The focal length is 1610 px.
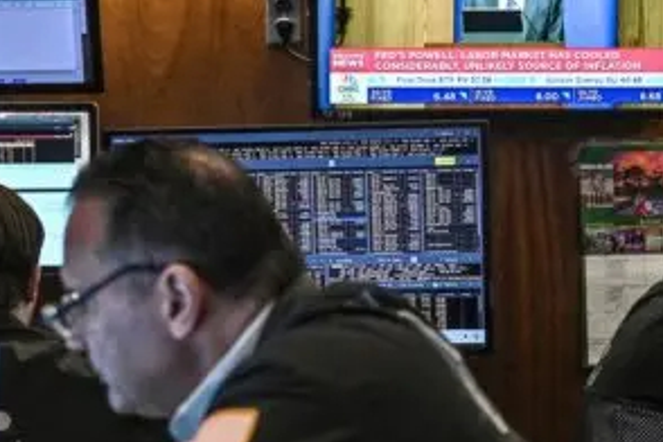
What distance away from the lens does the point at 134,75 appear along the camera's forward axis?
4.05 meters

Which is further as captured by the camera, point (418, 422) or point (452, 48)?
point (452, 48)

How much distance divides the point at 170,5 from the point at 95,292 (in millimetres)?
2432

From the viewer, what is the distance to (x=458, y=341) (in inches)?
151

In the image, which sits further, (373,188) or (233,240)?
(373,188)

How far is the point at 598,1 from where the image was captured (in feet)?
12.5

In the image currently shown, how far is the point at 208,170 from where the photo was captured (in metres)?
1.71

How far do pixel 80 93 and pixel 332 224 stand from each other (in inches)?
26.5

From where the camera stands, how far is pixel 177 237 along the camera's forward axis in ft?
5.47

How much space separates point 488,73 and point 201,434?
8.07ft

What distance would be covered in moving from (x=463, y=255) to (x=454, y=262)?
0.09ft

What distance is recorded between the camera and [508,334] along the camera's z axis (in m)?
4.02

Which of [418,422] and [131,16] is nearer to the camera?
[418,422]

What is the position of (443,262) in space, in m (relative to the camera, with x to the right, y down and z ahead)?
(0.27, 0.10, 3.83)

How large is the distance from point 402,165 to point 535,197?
39 cm

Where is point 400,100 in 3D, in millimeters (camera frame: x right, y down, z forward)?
(165, -288, 3862)

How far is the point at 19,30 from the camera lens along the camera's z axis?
387cm

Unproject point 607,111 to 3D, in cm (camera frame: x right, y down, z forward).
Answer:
(66, -26, 386)

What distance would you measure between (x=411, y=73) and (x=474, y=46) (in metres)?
0.16

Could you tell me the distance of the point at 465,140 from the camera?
3805 mm

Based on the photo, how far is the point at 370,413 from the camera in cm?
151
